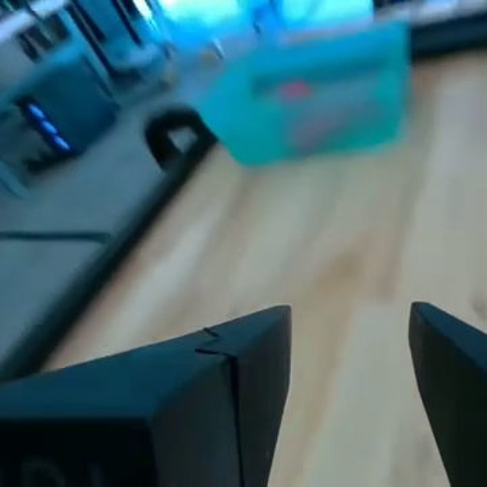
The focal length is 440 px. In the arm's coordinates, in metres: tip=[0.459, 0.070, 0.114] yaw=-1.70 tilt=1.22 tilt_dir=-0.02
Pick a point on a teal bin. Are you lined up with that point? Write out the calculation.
Teal bin: pixel (305, 100)
Where the gripper would land if it went straight down: below the image
Offset right in the image ≈ -0.032 m
Offset up in the image ≈ 0.302 m
Image right, in the arm's axes = (cos(yaw), sin(yaw)) = (cos(-1.70), sin(-1.70)) = (-0.129, -0.992)
Image up, in the arm's axes = (-sin(yaw), cos(yaw)) = (0.992, -0.129)
Move = offset right × image right + offset up × image up = -0.032 × (-0.129, -0.992) + 0.302 × (0.992, -0.129) = (0.304, -0.007) m
Target = tip + move = (0.459, 0.070) + (0.304, -0.007) = (0.763, 0.063) m
Distance to move = √(0.304² + (-0.007)²) = 0.304 m
Lined up (within 0.02 m)? 0.304 ≥ 0.02, so no
